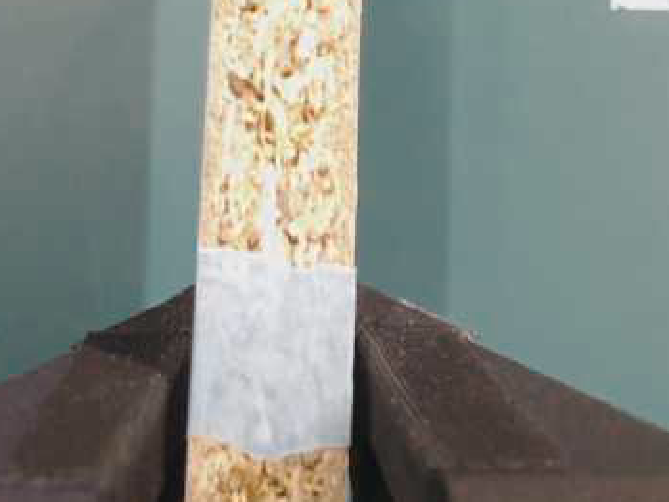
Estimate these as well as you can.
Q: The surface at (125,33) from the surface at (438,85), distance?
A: I'd say 0.059 m.
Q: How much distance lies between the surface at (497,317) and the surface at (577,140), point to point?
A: It comes to 0.037 m.
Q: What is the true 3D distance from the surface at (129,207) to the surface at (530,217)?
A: Just about 0.073 m.
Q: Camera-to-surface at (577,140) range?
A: I'd say 0.231 m.
